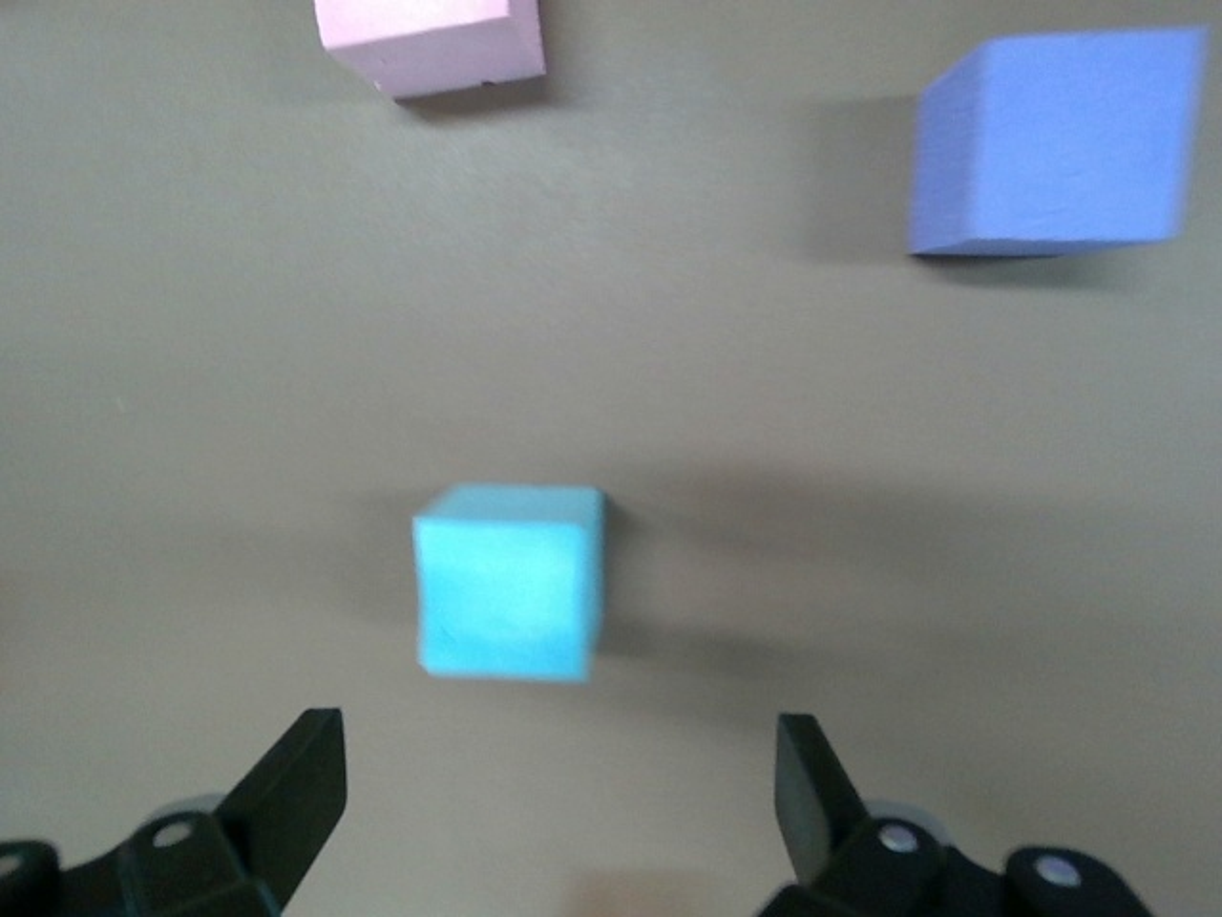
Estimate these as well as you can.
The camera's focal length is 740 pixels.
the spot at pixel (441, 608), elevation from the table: 61 mm
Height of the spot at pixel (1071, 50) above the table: 63 mm
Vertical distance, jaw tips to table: 166 mm
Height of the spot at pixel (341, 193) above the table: 0 mm
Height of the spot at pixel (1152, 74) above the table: 62 mm
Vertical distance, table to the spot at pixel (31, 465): 0 mm
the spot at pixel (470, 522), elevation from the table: 58 mm
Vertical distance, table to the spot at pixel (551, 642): 60 mm
